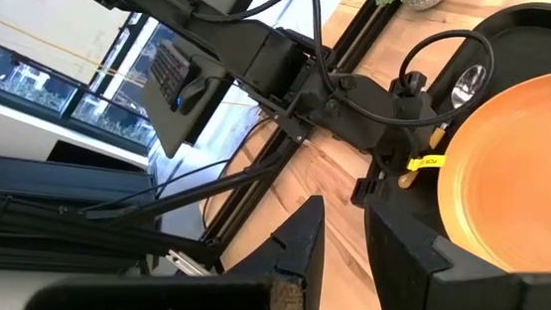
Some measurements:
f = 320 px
[request] If the camera pans steadily, which direction, left or right, keeps the tray seen at [550, 38] in view the longest?
[reply] right
[request] If you counted objects on each side of the photo's vertical midline, which side's count, right or left, would leave out the tray seen at [550, 38]?
[reply] left
